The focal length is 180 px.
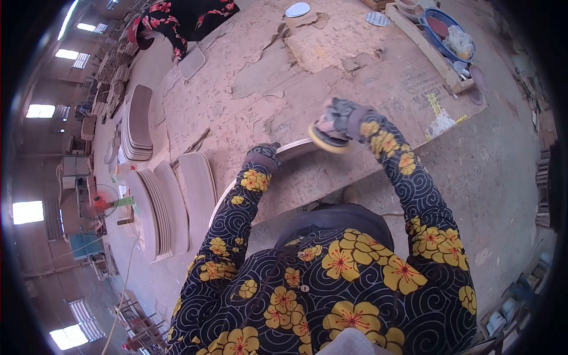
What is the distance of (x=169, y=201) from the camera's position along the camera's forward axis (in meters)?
0.910

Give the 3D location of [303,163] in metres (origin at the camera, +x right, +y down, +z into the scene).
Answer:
(0.070, -0.078, 0.641)

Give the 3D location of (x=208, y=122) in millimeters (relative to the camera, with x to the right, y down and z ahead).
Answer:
(-361, -303, 779)

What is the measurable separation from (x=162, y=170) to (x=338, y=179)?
920 millimetres

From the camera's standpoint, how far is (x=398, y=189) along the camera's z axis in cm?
31.3

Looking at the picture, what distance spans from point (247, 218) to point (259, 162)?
14.3 cm

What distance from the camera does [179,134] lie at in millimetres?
858

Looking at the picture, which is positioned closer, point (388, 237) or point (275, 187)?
point (388, 237)

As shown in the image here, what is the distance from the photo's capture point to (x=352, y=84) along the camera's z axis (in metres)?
0.555

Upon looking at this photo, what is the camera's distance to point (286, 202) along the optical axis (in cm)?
67.0

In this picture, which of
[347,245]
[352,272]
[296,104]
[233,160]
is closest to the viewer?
[352,272]

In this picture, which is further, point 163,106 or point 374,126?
point 163,106

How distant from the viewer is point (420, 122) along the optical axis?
483 millimetres

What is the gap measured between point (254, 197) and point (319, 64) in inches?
22.52

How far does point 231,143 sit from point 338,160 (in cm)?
44.0

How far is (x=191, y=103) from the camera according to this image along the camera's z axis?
82.2 centimetres

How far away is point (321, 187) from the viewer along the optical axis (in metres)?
0.622

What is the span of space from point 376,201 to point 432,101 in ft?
3.117

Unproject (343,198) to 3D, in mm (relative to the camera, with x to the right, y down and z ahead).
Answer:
(454, 91, 1330)

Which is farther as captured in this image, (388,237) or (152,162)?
(152,162)

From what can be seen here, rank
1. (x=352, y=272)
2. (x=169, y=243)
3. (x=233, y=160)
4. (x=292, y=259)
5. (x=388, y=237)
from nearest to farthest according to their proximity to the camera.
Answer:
(x=352, y=272) < (x=292, y=259) < (x=388, y=237) < (x=233, y=160) < (x=169, y=243)

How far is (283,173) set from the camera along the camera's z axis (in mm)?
674

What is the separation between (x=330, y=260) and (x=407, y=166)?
8.69 inches
